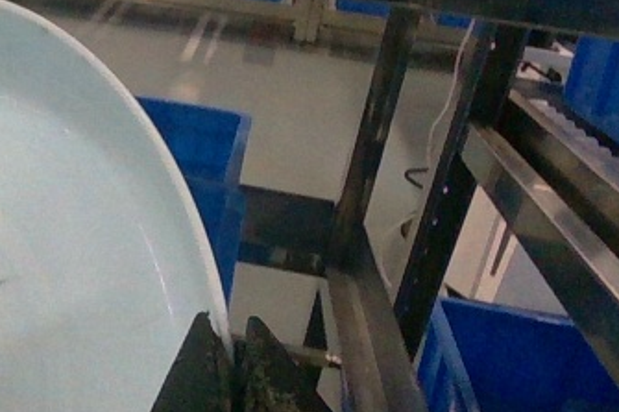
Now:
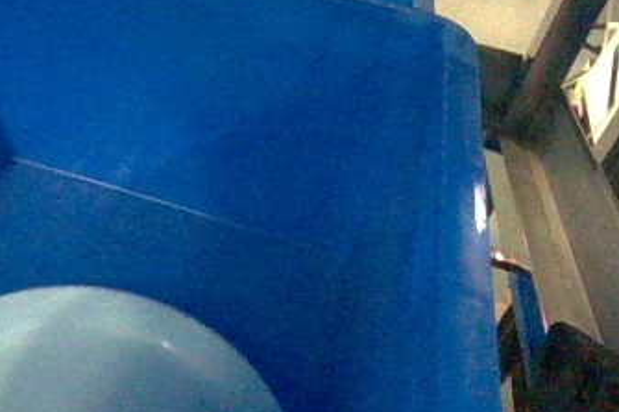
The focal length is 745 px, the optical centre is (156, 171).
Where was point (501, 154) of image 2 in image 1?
[326, 278]
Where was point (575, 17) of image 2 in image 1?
[365, 171]
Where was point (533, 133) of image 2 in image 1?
[350, 261]
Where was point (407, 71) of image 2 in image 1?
[211, 222]
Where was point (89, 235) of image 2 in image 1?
hidden
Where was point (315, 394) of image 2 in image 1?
out of view
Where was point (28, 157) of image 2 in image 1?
out of view
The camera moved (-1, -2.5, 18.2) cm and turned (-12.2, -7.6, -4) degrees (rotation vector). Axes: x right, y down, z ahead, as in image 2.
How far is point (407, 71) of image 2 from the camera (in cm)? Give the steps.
Same point in image 1: (211, 222)
Lens distortion: small
Corrected for the turn = (211, 222) rotated by (12.2, 7.6, 4) degrees = (315, 69)
Shift in x = 315 - 407 = -92 px
Pixels from centre = 315 - 156 = 159 px
Depth = (focal length * move right - pixels from centre * move ahead) / shift = (745 * (-1) - 159 * 18.2) / (-92) = (-745 - 2893.8) / (-92) = -3638.8 / (-92) = 39.6 cm
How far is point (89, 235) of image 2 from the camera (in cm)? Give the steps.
Same point in image 1: hidden, so can't triangulate
Estimated depth: about 45.7 cm
